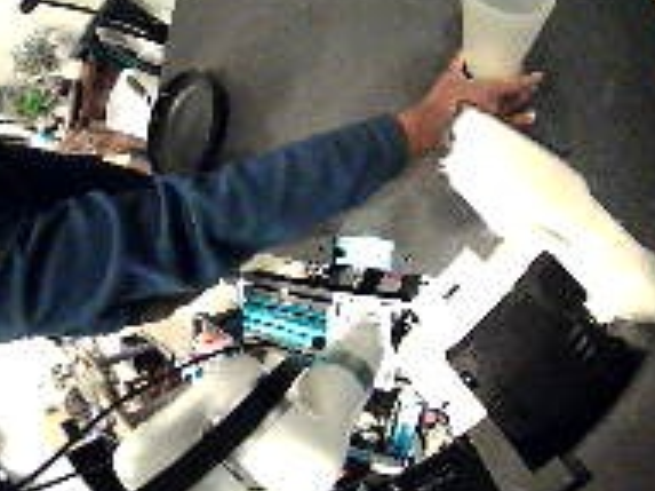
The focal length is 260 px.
<question>Tell me how far it is between the point at x=173, y=121 and the point at x=255, y=321. Measure in mm.</question>
<answer>~535 mm</answer>
<question>How much greater is the camera distance to the point at x=420, y=169 than to the blue sleeve at x=228, y=200, in mm?</question>
<answer>~126 mm</answer>
<question>The blue sleeve at x=228, y=200 to the point at x=269, y=108, how far, in mm?</question>
<answer>~309 mm</answer>
<question>Depth check: which is nearer the camera, the point at x=269, y=108 or the point at x=173, y=121?</question>
<answer>the point at x=269, y=108</answer>
<question>Tell me which of the point at x=255, y=321 and the point at x=265, y=32 sits nearer to the lens.</question>
<answer>the point at x=265, y=32</answer>
<question>Would you say the point at x=406, y=46 or the point at x=303, y=211 is farther from the camera?</question>
<answer>the point at x=406, y=46</answer>
<question>Calculate the distance from the point at x=303, y=211 to the point at x=265, y=32. Measure in mm.</question>
<answer>~447 mm</answer>
